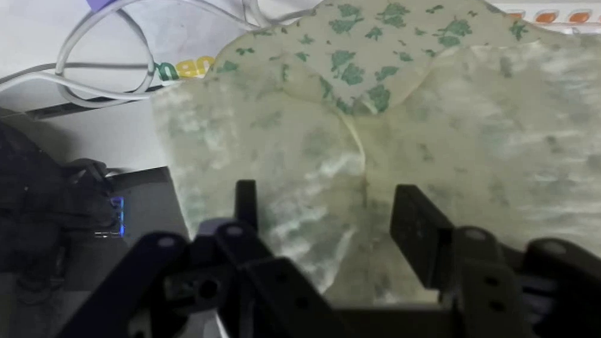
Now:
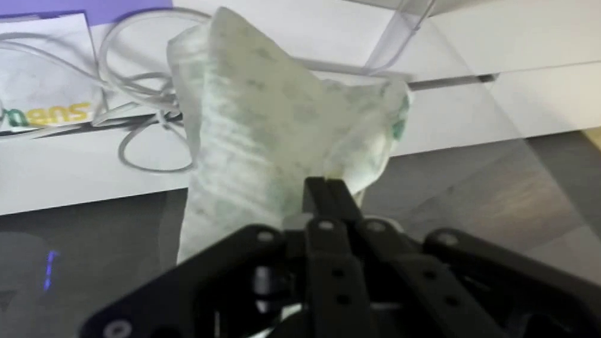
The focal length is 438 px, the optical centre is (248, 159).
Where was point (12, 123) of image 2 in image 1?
[162, 77]
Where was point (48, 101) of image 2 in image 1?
[197, 52]
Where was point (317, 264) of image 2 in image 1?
on the gripper
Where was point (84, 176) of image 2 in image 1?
hidden
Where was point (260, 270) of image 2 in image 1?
on the gripper
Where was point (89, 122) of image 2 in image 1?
hidden
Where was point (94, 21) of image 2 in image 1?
out of view
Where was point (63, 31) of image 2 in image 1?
out of view
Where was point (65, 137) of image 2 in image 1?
hidden
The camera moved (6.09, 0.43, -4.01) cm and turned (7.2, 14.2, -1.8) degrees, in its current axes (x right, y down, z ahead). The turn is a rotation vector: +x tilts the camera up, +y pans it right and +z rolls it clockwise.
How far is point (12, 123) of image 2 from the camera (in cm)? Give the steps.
Same point in image 1: (162, 77)
Lens distortion: small
Corrected for the turn = (162, 77) rotated by (-7.2, -14.2, 1.8) degrees = (45, 124)
Disparity in x = 45 - 12 = 33 px
Pixels from centre = 45 - 248 = -203 px
Depth = (focal length · move right - pixels from centre · move ahead) / disparity = (438 · 6.09 - (-203) · (-4.01)) / 33 = (2667.42 - 814.03) / 33 = 1853.39 / 33 = 56.2 cm
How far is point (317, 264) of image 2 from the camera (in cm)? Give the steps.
Same point in image 1: it moves with the camera, so can't triangulate
Depth by eye ≈ 10.0 cm
